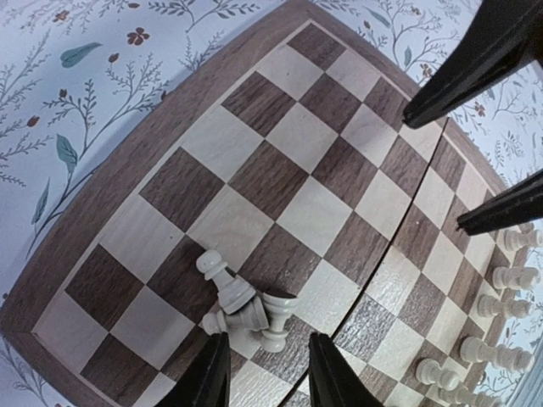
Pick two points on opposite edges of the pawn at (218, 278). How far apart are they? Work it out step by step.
Real size ≈ 2.8 cm
Edges: (198, 258), (244, 304)
Size in pixels = sqrt((244 - 198)^2 + (304 - 258)^2) = 65 px
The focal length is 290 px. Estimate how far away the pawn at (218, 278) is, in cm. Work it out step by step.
Distance = focal length * real size / size in pixels = 290 * 2.8 / 65 = 12.5 cm
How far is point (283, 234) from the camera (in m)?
0.138
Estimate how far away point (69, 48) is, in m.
0.155
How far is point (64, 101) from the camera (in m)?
0.149
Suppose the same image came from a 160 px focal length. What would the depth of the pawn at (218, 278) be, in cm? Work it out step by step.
Distance = focal length * real size / size in pixels = 160 * 2.8 / 65 = 6.9 cm
